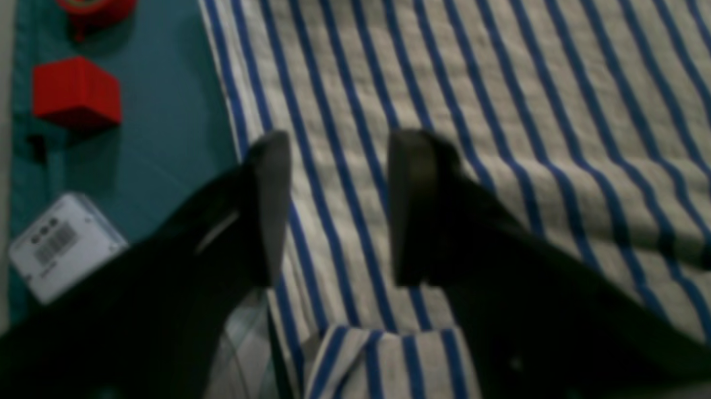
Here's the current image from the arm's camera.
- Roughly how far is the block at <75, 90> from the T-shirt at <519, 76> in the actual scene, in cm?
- About 24.6 cm, straight-line.
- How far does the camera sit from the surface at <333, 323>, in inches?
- Somewhere near 7.6 in.
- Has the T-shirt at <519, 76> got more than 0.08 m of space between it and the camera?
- Yes.
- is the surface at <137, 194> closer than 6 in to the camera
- No.
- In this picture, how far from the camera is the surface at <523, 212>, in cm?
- Roughly 19.3 cm from the viewpoint.
